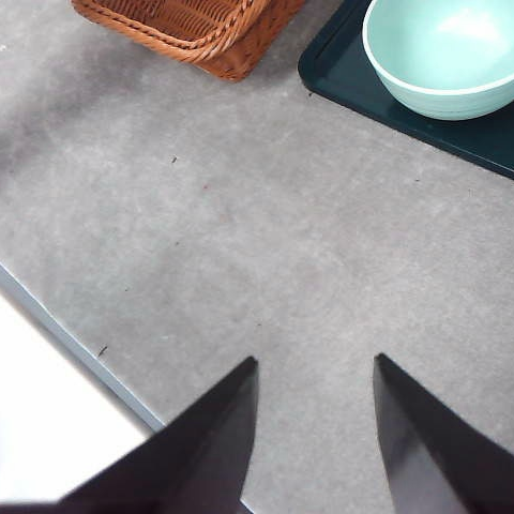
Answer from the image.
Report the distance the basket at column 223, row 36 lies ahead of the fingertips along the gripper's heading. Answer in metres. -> That'd be 0.270 m.
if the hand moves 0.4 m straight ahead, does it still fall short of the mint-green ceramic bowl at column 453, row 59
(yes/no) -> no
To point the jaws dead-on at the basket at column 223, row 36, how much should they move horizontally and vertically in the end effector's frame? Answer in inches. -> In the end effector's frame, pointing the fingers straight at the basket at column 223, row 36 calls for a shift of 2.5 in to the left and 3.6 in up.
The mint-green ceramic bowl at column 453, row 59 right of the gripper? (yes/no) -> yes
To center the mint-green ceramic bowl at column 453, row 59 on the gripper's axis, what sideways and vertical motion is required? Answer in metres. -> You'd move 0.099 m to the right and 0.078 m up.
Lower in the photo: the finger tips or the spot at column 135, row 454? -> In the photo, the spot at column 135, row 454 appears lower than the finger tips.
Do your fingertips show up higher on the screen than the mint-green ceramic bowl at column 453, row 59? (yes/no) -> No.
